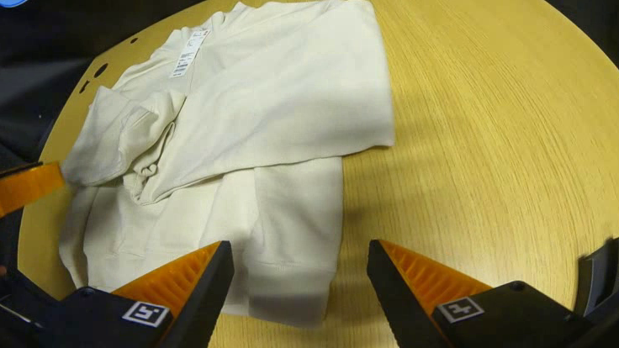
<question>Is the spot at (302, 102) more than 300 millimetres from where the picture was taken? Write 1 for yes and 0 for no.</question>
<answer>0</answer>
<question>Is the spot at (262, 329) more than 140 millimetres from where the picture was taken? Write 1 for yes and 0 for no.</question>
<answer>1</answer>
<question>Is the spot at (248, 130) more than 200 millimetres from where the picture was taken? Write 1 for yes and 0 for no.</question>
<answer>1</answer>
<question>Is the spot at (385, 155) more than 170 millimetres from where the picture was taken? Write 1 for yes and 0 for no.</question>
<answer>1</answer>
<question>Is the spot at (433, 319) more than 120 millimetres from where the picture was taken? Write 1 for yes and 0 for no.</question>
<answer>0</answer>
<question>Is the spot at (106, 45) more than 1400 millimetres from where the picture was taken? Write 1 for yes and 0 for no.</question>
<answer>0</answer>
